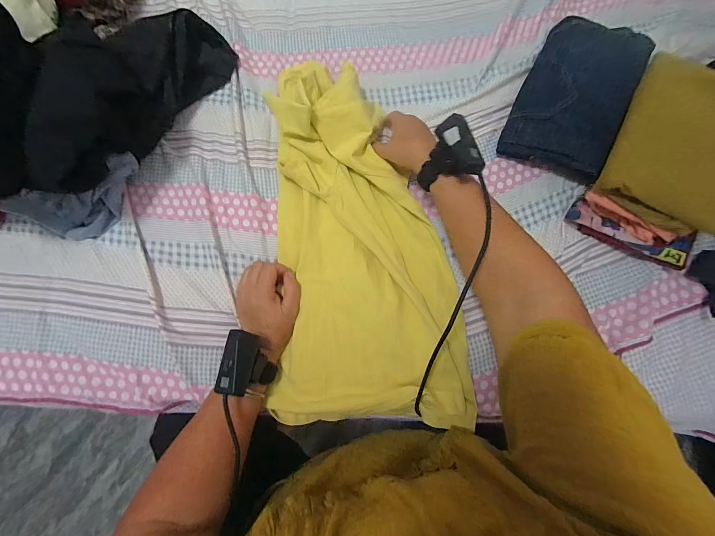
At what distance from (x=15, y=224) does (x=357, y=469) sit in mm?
587

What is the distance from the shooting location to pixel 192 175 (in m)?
0.467

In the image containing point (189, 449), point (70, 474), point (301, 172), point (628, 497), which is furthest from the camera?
point (70, 474)

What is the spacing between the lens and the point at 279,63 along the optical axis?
539 mm

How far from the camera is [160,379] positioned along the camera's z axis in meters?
0.398

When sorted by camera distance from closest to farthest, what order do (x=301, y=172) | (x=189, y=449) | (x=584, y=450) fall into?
(x=584, y=450) < (x=189, y=449) < (x=301, y=172)

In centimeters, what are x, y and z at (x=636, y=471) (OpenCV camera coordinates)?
(16.9, 12.3, 18.7)

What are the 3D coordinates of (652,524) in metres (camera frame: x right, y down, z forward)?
(0.154, 0.135, 0.163)

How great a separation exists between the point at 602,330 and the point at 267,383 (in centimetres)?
43.5

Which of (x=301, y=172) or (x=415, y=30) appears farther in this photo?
(x=415, y=30)

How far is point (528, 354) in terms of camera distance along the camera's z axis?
268 millimetres

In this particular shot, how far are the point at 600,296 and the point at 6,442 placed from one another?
134.2 cm

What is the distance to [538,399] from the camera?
24.4 centimetres

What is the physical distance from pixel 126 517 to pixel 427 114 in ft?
2.052

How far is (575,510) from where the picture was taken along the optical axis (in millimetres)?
184

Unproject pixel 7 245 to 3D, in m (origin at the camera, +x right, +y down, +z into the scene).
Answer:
(-0.503, -0.032, 0.446)

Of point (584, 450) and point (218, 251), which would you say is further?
point (218, 251)

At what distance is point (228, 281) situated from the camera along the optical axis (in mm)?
429

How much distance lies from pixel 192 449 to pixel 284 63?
0.586 meters

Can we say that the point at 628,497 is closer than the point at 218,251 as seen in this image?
Yes

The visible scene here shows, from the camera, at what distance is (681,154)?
0.385 metres

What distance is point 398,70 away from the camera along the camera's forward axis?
0.534 meters

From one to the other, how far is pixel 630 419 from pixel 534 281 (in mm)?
135
